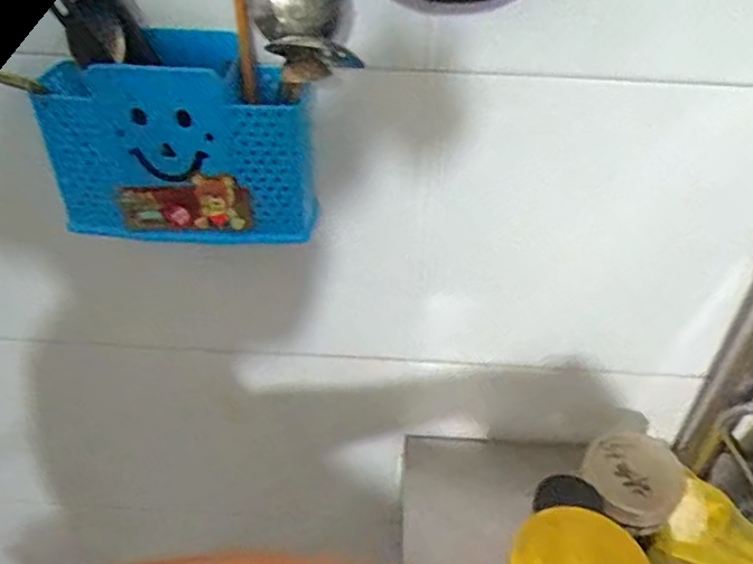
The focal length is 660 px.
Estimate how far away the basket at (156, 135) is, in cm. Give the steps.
Endpoints: (34, 115), (310, 117)
Real size ~ 20.2 cm
Size in pixels = sqrt((310 - 34)**2 + (117 - 115)**2) = 276 px
Distance from the camera = focal length * real size / size in pixels = 660 * 20.2 / 276 = 48.3 cm
